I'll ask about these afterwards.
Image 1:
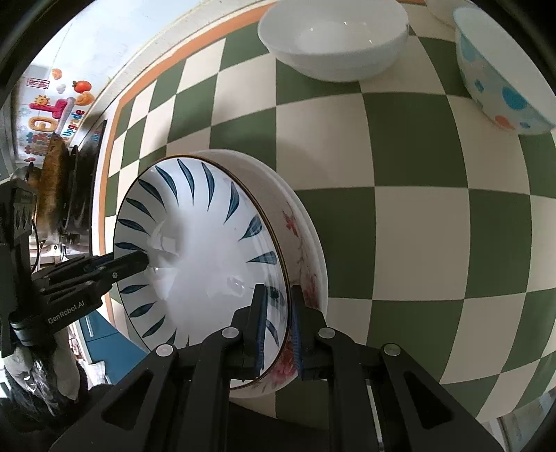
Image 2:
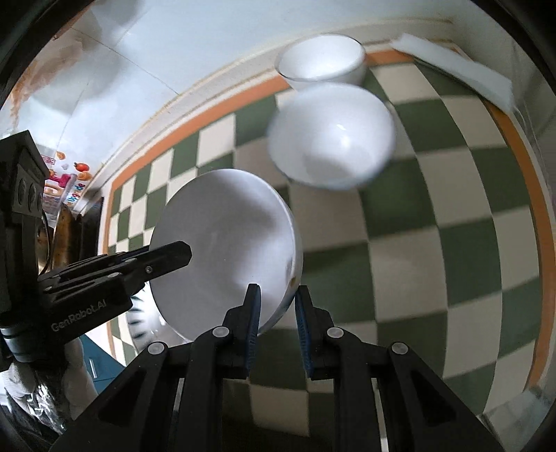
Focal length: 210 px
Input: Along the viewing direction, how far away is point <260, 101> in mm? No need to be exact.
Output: 289 mm
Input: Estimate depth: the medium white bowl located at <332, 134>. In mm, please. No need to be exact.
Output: 210 mm
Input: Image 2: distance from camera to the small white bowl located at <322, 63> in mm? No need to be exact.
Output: 211 mm
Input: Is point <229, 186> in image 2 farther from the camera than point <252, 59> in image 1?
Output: No
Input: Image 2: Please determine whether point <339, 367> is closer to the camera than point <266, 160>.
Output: Yes
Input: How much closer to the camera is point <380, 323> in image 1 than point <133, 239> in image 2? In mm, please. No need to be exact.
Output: 250 mm
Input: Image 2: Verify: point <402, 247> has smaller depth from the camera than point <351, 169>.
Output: Yes
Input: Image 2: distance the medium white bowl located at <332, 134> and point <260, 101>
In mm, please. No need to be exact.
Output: 152 mm
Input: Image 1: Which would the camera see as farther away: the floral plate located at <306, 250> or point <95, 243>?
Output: Point <95, 243>
